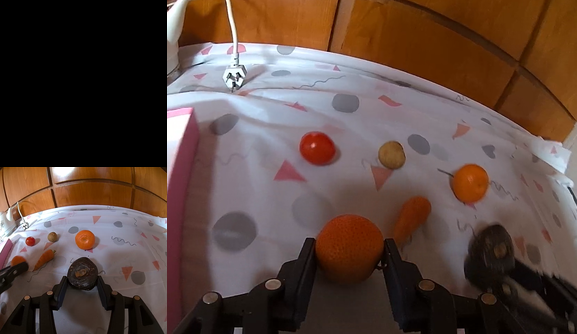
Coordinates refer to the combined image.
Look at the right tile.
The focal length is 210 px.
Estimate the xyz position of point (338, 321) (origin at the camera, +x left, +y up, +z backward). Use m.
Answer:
(0.017, -0.085, -0.094)

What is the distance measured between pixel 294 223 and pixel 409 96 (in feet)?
0.922

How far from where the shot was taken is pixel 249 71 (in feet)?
0.896

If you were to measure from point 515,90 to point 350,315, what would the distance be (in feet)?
1.779

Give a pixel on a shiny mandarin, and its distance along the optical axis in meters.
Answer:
(470, 187), 0.194 meters

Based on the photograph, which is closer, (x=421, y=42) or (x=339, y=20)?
(x=339, y=20)

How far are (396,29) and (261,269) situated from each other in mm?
395

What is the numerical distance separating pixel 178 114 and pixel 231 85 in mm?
125

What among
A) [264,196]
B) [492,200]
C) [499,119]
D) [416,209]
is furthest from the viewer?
[499,119]

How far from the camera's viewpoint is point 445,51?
1.156 ft

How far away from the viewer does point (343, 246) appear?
0.095 metres

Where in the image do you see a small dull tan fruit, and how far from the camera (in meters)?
[391,154], 0.195 meters

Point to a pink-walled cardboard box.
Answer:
[177,195]

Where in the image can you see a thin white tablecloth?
[267, 210]

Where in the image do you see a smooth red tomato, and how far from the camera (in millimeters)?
(316, 147), 164 millimeters

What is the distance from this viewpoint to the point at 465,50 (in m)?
0.348

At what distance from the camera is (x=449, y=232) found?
174 mm

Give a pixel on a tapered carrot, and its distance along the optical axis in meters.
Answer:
[411,218], 0.153 meters

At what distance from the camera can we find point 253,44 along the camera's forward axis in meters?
0.276

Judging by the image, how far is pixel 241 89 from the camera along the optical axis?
0.737 feet

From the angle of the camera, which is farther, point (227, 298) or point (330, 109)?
point (330, 109)

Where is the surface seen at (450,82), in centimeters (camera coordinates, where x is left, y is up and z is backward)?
(-16.6, 17.5, -39.9)

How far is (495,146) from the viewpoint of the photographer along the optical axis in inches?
12.01
